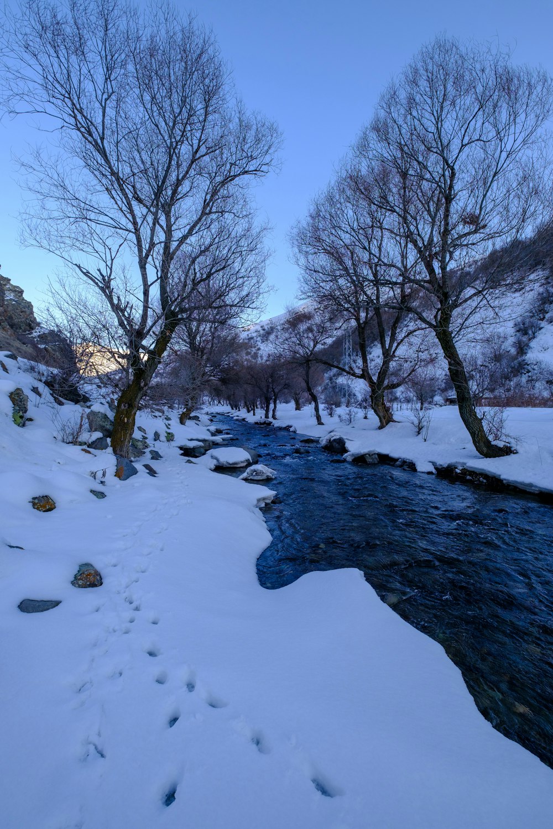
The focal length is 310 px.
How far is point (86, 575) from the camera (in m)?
2.82
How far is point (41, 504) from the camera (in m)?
4.12
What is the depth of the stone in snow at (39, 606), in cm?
236.1
